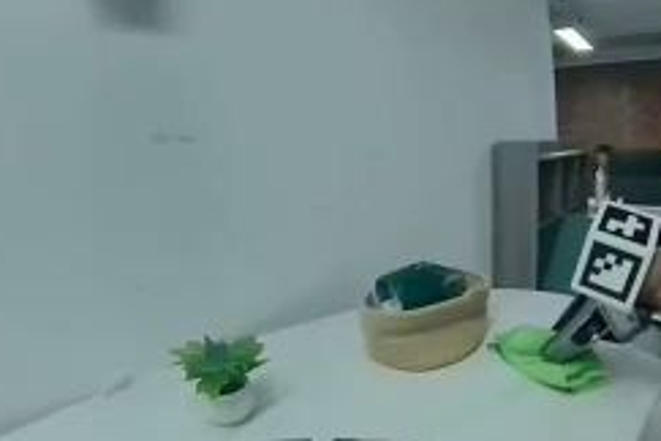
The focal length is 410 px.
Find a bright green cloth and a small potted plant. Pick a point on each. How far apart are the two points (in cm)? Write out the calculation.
Bright green cloth: pixel (518, 344), depth ≈ 48.4 cm
Small potted plant: pixel (216, 363), depth ≈ 41.7 cm
Difference in the image plane ≈ 36.6 cm
Depth difference = 48.4 − 41.7 = 6.7 cm
Straight-line distance = √(difference in the image plane² + depth difference²) = √(36.6² + 6.7²) = 37.2 cm
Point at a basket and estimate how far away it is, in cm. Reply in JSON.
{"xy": [409, 341], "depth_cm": 50.1}
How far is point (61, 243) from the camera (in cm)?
45.4
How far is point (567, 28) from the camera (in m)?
4.128
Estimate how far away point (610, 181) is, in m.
3.087
